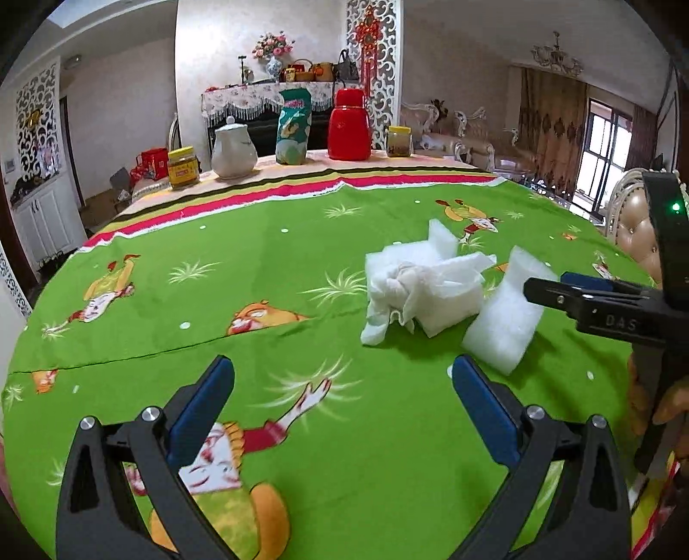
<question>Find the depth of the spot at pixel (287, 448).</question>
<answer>Approx. 5.5 inches.</answer>
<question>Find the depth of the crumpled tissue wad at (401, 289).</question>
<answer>Approx. 7.6 inches.</answer>
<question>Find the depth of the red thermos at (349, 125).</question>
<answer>Approx. 27.2 inches.</answer>
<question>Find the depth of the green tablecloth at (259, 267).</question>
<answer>Approx. 11.6 inches.</answer>
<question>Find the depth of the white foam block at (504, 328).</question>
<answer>Approx. 7.3 inches.</answer>
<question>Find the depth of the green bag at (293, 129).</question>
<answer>Approx. 25.7 inches.</answer>
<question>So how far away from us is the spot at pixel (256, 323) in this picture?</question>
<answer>Approx. 8.9 inches.</answer>
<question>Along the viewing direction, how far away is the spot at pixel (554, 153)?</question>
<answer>Approx. 127.5 inches.</answer>
